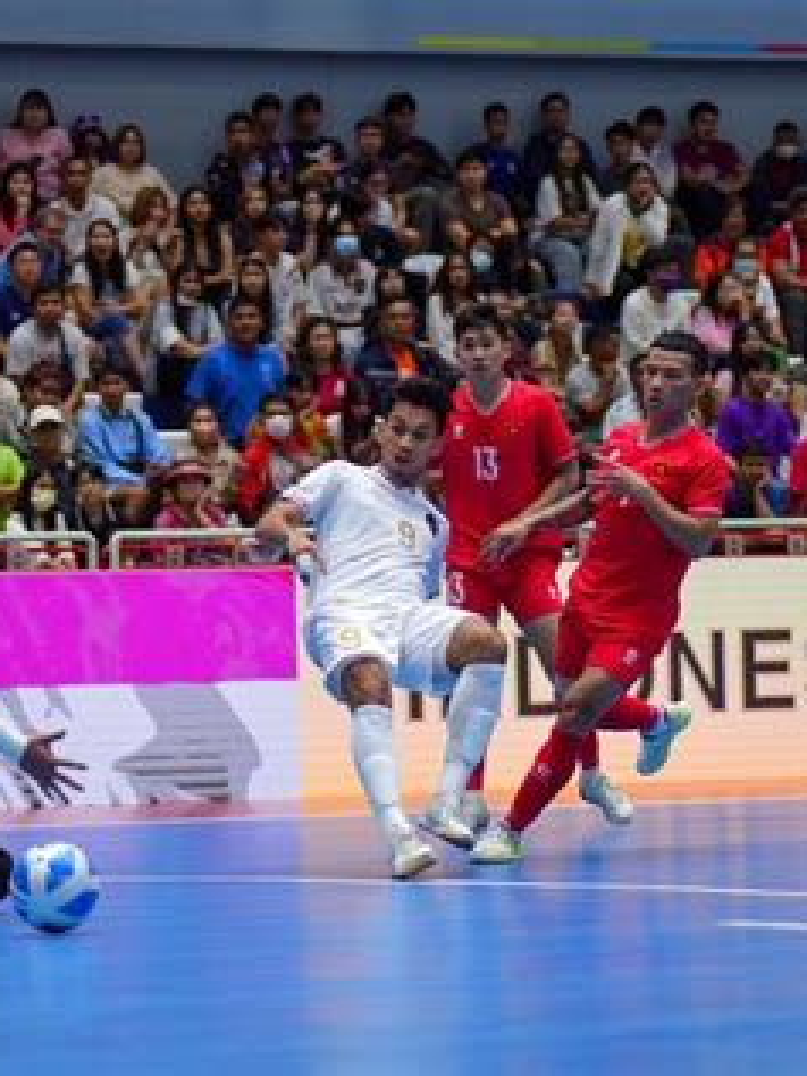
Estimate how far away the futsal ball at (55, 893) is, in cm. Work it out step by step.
Edges: (56, 841), (56, 934)
Real span ≈ 31.2 cm
Apparent span = 934 - 841 = 93 px
Focal length ≈ 3660 px
Distance = focal length * real span / apparent span = 3660 * 31.2 / 93 = 1227.9 cm
